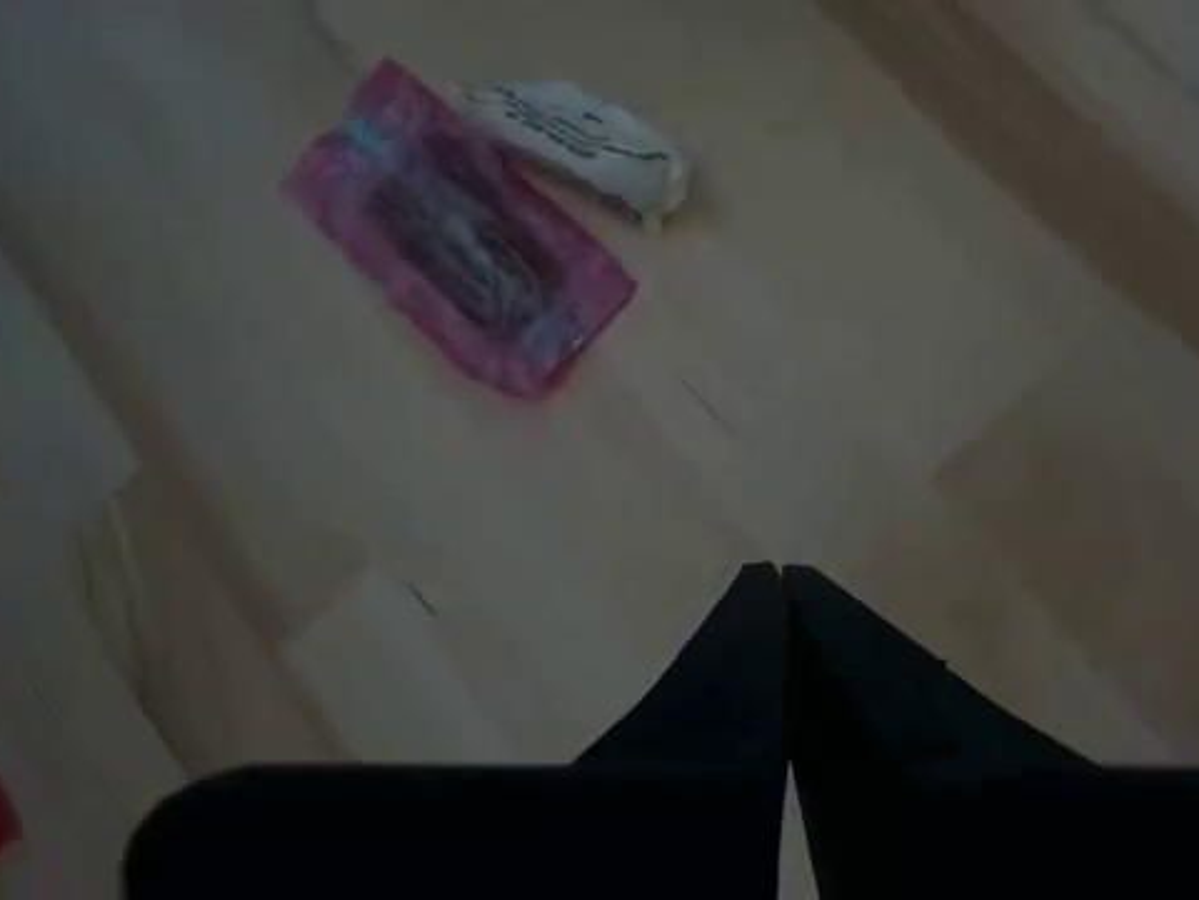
Query: For a two-finger grasp, how wide is the pink packet?
a) 11.6 centimeters b) 5.2 centimeters c) 7.8 centimeters
Result: b)
